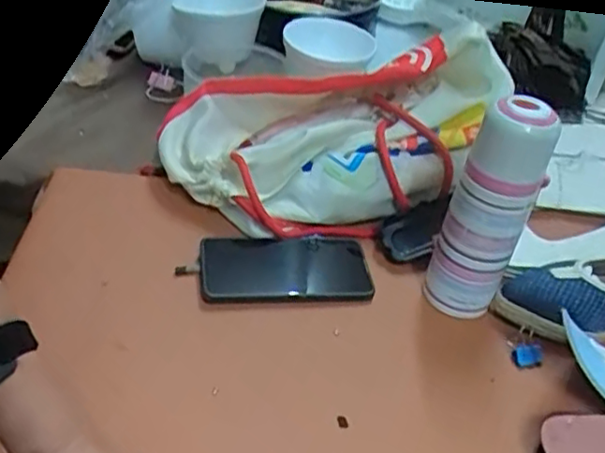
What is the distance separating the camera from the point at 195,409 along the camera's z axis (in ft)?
1.60

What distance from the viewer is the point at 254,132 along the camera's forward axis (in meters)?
0.72

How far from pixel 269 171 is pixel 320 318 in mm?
163

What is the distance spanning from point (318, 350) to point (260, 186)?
0.18m

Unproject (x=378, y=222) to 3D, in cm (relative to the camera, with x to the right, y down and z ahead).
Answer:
(7.8, -0.4, 65.3)

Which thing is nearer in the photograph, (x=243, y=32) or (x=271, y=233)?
(x=271, y=233)

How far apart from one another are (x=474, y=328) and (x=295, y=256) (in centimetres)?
18.0

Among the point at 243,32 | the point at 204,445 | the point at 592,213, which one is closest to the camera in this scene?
the point at 204,445

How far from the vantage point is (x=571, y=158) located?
2.389 ft

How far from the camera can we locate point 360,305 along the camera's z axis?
1.954 ft

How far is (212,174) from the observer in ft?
2.11

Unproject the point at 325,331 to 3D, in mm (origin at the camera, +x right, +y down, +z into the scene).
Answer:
(20, 93, 565)

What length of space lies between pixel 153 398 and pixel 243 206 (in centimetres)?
21.0

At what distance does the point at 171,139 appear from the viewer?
68.4 centimetres

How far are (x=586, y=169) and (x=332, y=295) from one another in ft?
1.17

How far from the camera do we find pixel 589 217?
70.2cm

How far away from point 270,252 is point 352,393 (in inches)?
6.64

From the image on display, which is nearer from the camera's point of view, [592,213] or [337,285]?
[337,285]

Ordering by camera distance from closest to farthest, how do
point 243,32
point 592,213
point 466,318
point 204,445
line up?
1. point 204,445
2. point 466,318
3. point 592,213
4. point 243,32

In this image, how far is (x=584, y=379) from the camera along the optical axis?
523 mm

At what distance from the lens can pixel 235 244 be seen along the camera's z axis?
0.62 metres

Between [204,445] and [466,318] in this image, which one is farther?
[466,318]

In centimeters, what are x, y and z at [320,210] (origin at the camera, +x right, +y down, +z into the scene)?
(1.8, -1.7, 64.5)
